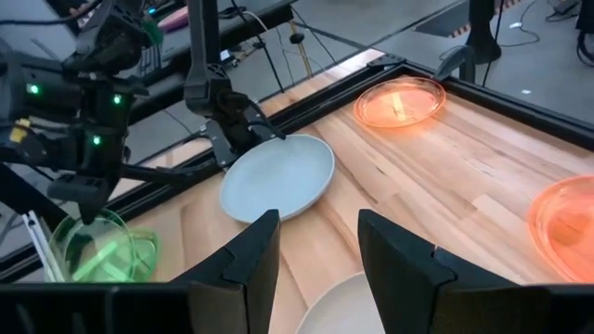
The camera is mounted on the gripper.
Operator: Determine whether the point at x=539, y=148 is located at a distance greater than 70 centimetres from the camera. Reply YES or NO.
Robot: NO
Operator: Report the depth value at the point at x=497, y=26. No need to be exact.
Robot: approximately 224 centimetres
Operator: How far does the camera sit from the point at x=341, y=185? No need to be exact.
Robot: approximately 45 centimetres
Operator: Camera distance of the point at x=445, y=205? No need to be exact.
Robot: approximately 37 centimetres
